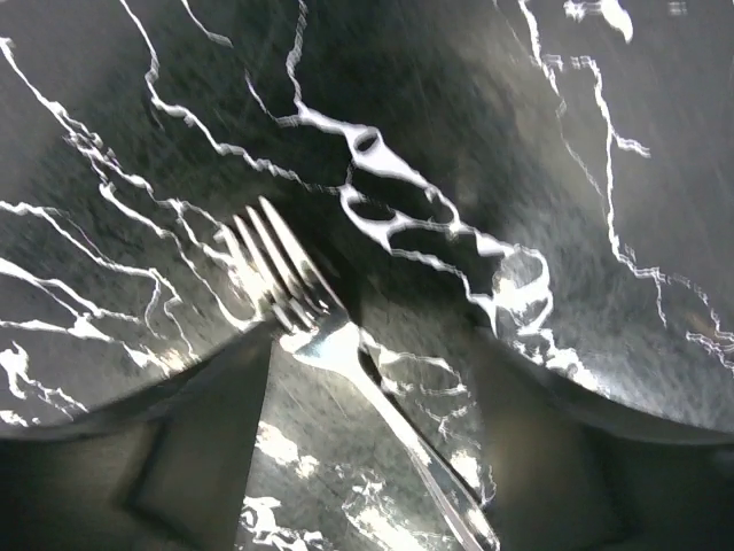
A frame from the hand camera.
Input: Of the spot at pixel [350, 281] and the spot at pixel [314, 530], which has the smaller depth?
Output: the spot at pixel [350, 281]
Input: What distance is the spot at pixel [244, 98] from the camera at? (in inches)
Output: 4.9 inches
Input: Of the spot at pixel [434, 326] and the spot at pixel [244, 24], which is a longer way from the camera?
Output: the spot at pixel [434, 326]
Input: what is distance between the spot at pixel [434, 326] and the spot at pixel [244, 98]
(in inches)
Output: 3.6 inches
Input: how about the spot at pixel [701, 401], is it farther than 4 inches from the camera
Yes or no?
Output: yes
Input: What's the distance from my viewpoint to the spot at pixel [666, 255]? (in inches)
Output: 5.5 inches
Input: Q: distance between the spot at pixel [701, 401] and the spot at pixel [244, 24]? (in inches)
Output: 7.6 inches
